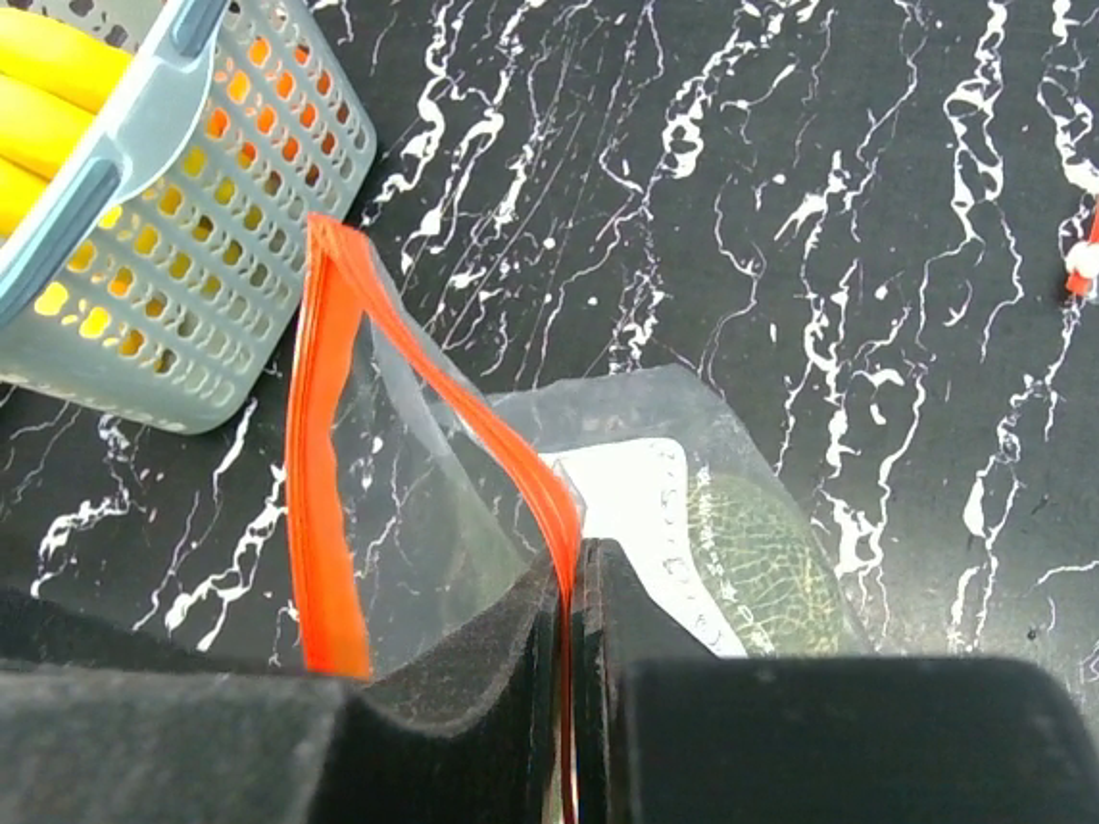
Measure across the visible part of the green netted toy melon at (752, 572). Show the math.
Real span ≈ 5.8 cm
Endpoints: (710, 593), (817, 541)
Span in the image = √((817 − 710)² + (593 − 541)²) = 119 px
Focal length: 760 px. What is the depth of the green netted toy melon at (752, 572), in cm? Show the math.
Distance from the camera = focal length × real span ÷ span in the image = 760 × 5.8 ÷ 119 = 37.0 cm
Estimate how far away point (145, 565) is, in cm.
43.8
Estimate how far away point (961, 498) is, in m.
0.36
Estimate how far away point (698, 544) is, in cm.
36.1
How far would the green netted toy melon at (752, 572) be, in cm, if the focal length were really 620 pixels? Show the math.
Distance from the camera = focal length × real span ÷ span in the image = 620 × 5.8 ÷ 119 = 30.2 cm
